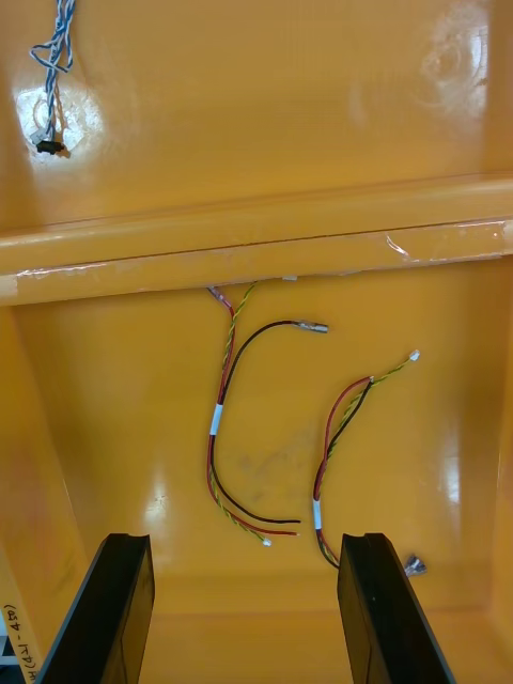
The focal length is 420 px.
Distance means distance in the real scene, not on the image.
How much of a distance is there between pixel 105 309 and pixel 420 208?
18.5 centimetres

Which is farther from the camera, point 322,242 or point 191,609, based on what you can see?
point 191,609

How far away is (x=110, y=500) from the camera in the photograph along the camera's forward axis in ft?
0.995

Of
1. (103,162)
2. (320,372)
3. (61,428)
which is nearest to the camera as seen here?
(103,162)

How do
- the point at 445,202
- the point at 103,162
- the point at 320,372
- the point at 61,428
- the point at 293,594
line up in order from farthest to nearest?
the point at 293,594 → the point at 61,428 → the point at 320,372 → the point at 103,162 → the point at 445,202

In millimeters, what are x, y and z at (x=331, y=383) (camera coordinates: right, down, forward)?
(53, 26, 266)

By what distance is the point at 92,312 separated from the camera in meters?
0.261

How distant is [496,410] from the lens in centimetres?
26.5

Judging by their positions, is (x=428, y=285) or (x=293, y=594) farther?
(x=293, y=594)

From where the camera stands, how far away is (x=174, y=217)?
0.599 ft

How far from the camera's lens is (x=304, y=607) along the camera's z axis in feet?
1.061

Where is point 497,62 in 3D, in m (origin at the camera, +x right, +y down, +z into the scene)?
(0.125, -0.140, 0.209)

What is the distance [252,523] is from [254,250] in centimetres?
20.8

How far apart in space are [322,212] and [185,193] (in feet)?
0.311

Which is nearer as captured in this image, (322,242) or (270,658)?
(322,242)

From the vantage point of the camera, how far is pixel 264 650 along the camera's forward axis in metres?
0.306

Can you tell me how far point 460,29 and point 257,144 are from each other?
0.113 meters

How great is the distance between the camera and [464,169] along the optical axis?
224 millimetres

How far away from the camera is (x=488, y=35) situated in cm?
20.6

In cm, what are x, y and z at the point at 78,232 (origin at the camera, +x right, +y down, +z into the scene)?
(-7.5, -4.8, 18.6)

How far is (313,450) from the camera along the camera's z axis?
11.08 inches

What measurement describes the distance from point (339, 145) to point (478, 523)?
0.266 m

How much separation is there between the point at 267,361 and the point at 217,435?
0.204ft
